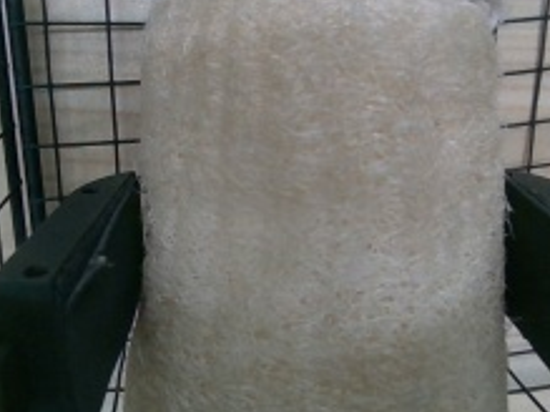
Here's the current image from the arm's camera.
In this image, which is closer: point x=86, y=322 or point x=516, y=106?
Pretty sure it's point x=86, y=322.
Camera distance of point x=74, y=111?
123 mm or so.
So how far away from us is point x=470, y=272 in this picture?
Looks like 78 mm.
checking depth order, point x=43, y=332 or point x=538, y=16 nearer the camera?
Point x=43, y=332 is closer to the camera.
Please determine how far apart point x=516, y=106 and point x=470, y=272 are.
It's about 74 mm.
